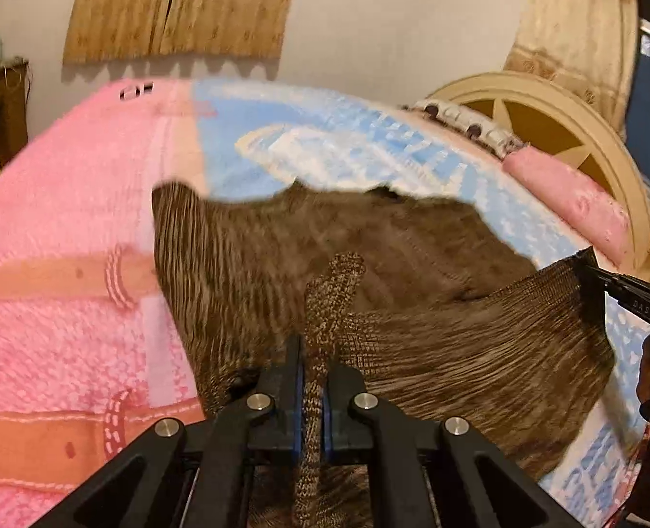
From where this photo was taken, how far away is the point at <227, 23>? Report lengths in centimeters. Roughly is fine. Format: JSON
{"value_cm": 132}
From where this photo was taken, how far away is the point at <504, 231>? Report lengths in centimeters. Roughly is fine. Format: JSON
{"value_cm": 43}
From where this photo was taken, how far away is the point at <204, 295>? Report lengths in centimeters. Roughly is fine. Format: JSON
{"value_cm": 17}
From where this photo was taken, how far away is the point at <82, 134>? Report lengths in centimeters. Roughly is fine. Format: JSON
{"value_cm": 34}
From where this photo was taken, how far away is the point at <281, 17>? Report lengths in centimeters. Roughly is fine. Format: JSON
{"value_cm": 143}
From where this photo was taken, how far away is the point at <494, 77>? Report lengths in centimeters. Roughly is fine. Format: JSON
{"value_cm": 122}
